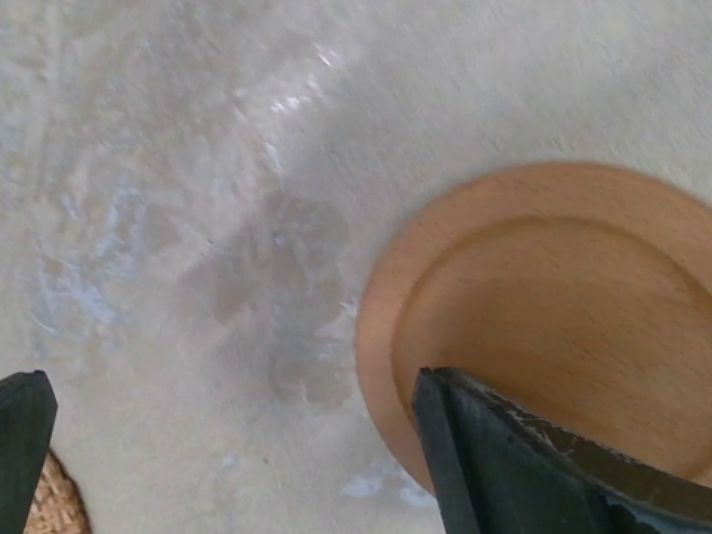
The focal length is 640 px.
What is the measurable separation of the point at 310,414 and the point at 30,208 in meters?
0.112

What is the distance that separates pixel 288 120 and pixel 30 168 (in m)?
0.092

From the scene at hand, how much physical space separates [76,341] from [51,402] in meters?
0.064

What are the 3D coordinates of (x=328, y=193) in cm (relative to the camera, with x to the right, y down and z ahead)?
(-0.7, -1.8, 16.1)

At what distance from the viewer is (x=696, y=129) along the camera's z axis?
0.134 m

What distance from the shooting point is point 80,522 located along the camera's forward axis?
0.713 ft

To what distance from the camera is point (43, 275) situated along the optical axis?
0.655 ft

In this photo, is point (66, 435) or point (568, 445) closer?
point (568, 445)

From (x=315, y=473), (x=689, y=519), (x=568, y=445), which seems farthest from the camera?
(x=315, y=473)

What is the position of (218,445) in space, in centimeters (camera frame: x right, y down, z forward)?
(-4.2, 5.5, 19.1)

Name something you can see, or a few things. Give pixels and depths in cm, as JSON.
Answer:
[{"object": "smooth coaster", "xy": [582, 322], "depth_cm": 14.5}]

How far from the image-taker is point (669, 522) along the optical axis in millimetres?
65

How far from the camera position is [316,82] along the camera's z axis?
0.511 feet

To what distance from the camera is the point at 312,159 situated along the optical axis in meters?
0.160

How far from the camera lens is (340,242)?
16.3 centimetres

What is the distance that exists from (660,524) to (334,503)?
129 millimetres

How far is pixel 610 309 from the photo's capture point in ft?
0.468

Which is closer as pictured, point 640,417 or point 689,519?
point 689,519
